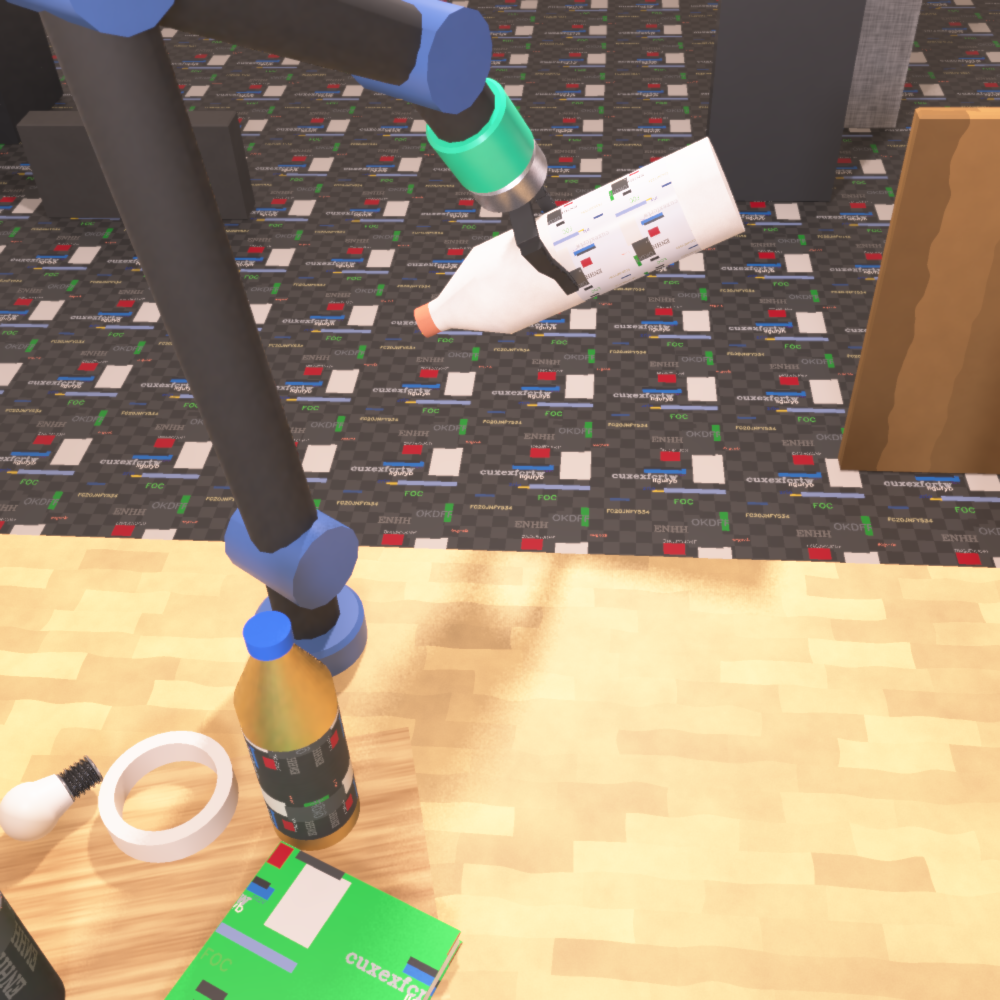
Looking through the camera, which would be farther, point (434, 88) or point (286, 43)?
point (434, 88)

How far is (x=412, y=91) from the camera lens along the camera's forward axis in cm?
77.8

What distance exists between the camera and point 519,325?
1.039 meters

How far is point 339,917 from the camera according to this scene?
757 millimetres

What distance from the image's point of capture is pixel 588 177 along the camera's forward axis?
298.2 centimetres

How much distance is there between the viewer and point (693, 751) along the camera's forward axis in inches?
34.01

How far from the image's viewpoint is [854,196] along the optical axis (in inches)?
112.30

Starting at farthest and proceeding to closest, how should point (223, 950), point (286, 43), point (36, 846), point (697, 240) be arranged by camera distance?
point (697, 240) → point (36, 846) → point (223, 950) → point (286, 43)

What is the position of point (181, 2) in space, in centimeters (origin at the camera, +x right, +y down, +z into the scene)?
(-16.7, -26.1, 58.3)

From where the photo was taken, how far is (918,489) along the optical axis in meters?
2.038

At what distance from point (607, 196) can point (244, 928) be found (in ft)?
2.161

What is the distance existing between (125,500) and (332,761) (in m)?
1.470

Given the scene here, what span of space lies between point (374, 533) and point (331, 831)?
1219 millimetres

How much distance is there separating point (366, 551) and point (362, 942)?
1.266ft

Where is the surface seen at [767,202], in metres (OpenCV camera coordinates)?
(0.684, -0.760, 2.846)

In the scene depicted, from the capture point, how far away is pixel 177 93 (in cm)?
60.2

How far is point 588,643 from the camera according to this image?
947 millimetres

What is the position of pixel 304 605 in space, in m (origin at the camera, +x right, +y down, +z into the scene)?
(-0.151, 0.081, 0.859)

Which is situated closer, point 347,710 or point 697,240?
point 347,710

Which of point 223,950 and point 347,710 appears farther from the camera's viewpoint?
point 347,710

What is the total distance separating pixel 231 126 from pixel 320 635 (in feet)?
7.033

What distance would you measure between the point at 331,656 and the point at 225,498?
4.085 feet

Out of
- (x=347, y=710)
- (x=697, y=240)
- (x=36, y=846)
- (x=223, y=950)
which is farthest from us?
(x=697, y=240)
